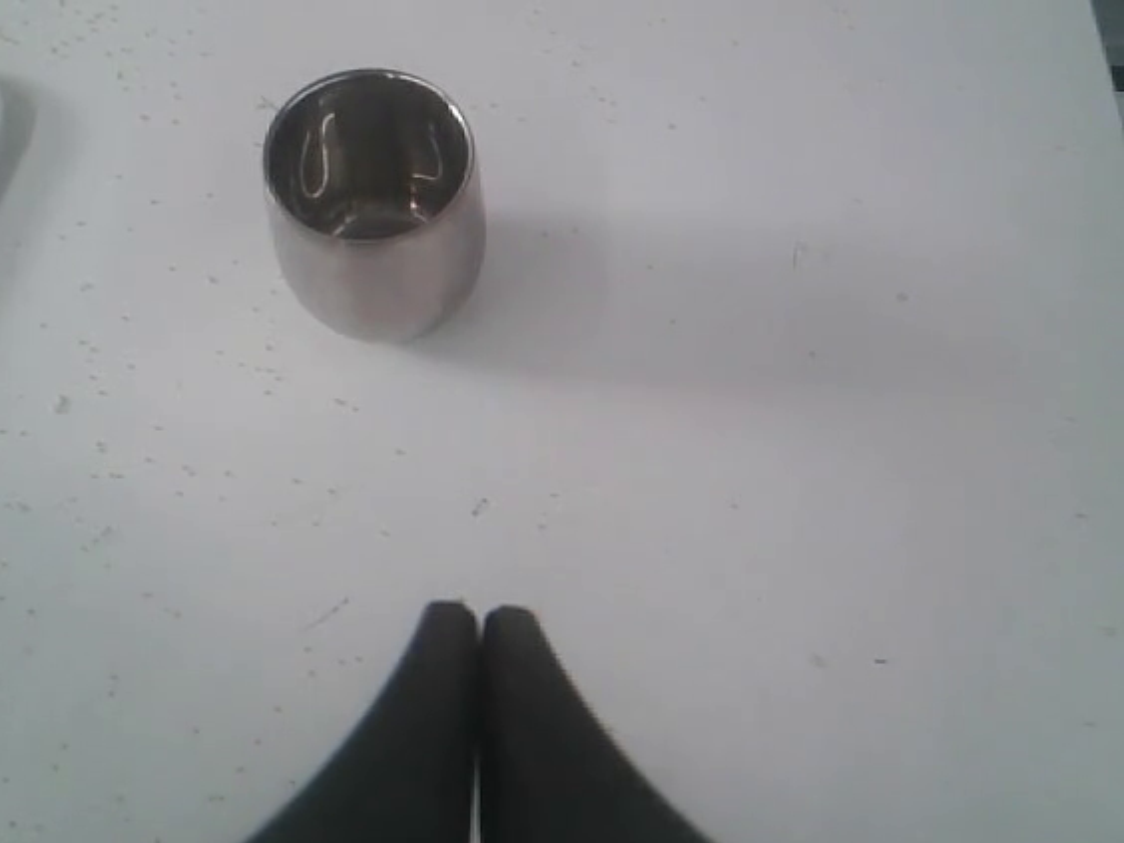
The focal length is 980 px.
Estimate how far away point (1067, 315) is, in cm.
37.1
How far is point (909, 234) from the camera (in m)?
0.39
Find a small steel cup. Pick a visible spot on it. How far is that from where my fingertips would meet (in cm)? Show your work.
Where the fingertips would meet: at (480, 700), depth ≈ 12.0 cm
Small steel cup: at (373, 188), depth ≈ 36.1 cm
Ahead = object depth − fingertip depth = 36.1 − 12.0 = 24.1 cm
Right of the fingertips ≈ -4.0 cm
Down from the fingertips ≈ -12.4 cm
Straight-line distance = √(ahead² + right² + down²) = √(24.1² + (-4.0)² + (-12.4)²) = 27.4 cm
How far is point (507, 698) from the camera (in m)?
0.09
